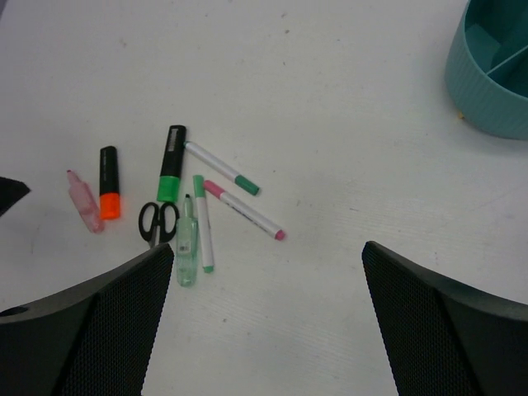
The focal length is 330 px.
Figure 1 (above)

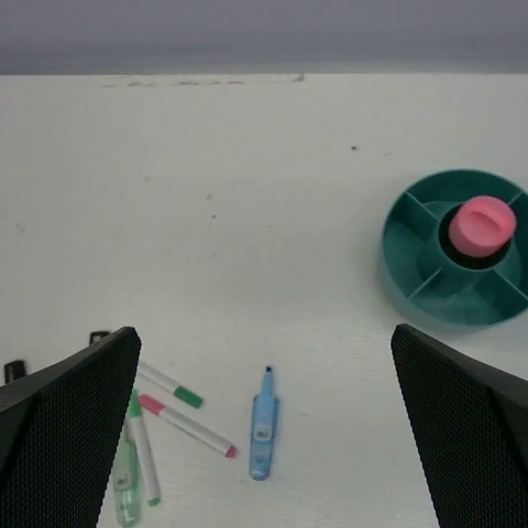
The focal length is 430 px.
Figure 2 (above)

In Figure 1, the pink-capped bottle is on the left.
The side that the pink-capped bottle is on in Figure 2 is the right.
